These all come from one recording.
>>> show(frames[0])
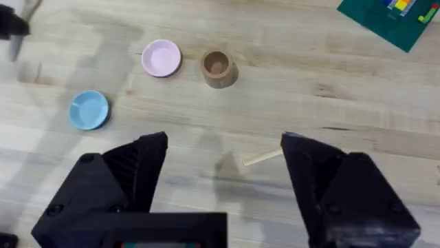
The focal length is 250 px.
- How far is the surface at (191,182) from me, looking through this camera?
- Close to 46.4 cm.
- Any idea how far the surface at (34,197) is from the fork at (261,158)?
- I get 43.5 cm.
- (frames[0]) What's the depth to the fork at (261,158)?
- The fork at (261,158) sits about 46.3 cm away.
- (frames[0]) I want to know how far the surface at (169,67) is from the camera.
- Maybe 50.2 cm.
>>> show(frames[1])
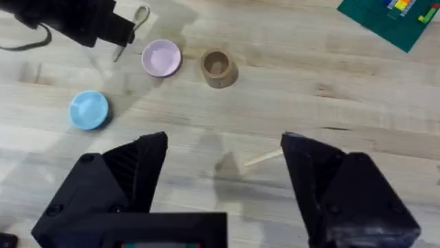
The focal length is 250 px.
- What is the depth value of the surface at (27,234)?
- It's about 46.4 cm away.
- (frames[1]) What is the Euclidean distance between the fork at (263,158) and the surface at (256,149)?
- 2.2 cm
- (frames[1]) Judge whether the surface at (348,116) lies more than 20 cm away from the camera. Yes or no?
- Yes
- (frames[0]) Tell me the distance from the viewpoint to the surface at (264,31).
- About 50.9 cm from the camera.
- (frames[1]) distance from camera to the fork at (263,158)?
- I'd say 46.2 cm.
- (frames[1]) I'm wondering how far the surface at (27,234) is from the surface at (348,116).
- My estimate is 63.5 cm.
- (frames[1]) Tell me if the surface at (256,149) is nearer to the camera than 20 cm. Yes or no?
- No
